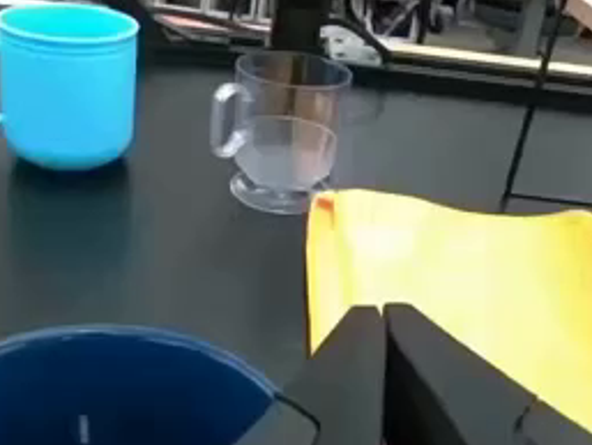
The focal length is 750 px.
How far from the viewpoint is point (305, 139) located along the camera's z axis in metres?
0.46

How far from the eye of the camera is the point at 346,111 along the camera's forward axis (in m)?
0.65

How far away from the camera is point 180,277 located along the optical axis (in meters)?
0.40

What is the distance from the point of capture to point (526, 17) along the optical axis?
300.2cm

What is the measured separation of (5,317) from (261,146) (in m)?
0.18

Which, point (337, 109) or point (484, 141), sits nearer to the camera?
point (337, 109)

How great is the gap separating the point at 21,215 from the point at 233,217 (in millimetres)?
125

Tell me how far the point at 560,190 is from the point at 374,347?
50.8 centimetres

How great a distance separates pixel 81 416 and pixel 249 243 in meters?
0.22

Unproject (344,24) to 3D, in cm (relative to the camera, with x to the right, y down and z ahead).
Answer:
(4.8, -19.6, 72.6)

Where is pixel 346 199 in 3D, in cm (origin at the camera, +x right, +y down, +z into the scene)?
(3.3, -1.5, 46.9)

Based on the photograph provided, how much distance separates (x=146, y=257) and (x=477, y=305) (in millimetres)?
183

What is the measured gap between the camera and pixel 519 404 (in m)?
0.07

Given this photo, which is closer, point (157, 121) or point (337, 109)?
point (337, 109)

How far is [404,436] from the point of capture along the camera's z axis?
0.279 feet

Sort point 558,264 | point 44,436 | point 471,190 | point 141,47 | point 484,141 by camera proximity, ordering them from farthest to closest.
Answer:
1. point 141,47
2. point 484,141
3. point 471,190
4. point 558,264
5. point 44,436

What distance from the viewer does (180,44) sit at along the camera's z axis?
723 millimetres

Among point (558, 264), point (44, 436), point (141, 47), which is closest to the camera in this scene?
point (44, 436)

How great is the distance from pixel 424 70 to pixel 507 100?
88 mm

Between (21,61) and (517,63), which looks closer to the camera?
(21,61)

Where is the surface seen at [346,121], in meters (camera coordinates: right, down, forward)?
(0.044, -0.087, 0.632)

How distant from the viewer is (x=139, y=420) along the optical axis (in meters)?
0.23

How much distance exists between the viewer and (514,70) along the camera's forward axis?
778 mm
